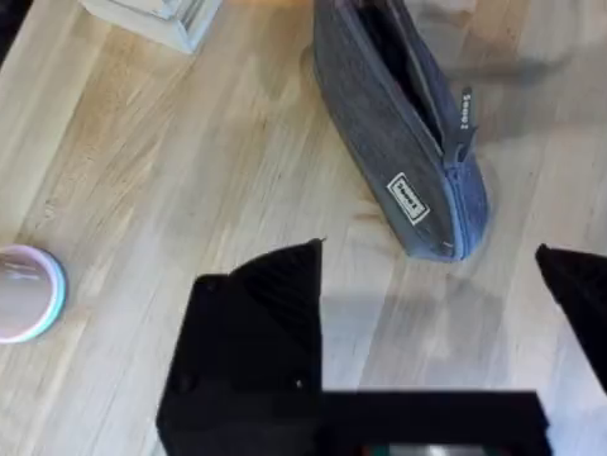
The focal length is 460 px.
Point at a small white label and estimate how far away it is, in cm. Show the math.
Position in the image: (400, 189)
Opposite edges: (393, 179), (421, 218)
Apparent size = √((421 - 393)² + (218 - 179)²) = 48 px
True size ≈ 3.5 cm
Distance from the camera = focal length × true size / apparent size = 460 × 3.5 / 48 = 33.5 cm
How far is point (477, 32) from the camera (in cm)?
41.4
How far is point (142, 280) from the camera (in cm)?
38.6
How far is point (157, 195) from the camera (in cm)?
40.1
